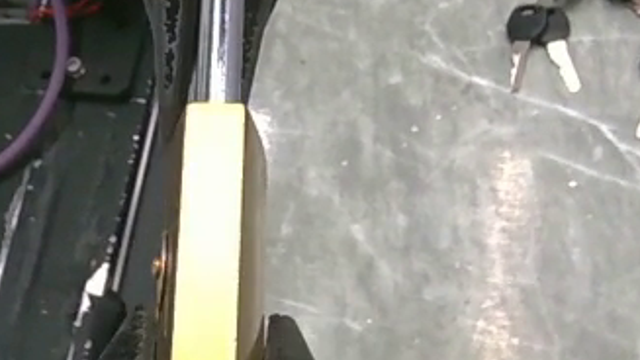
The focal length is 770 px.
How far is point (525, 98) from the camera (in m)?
0.434
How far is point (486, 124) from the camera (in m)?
0.432
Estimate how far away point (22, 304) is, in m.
0.433
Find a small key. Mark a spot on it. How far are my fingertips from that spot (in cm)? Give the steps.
Where the fingertips would meet: pixel (215, 332), depth ≈ 14.9 cm
Small key: pixel (552, 40), depth ≈ 44.1 cm
Ahead = object depth - fingertip depth = 44.1 - 14.9 = 29.2 cm
Right of the fingertips ≈ 18.4 cm
Down from the fingertips ≈ -13.2 cm
Total distance = √(ahead² + right² + down²) = √(29.2² + 18.4² + (-13.2)²) = 37.0 cm
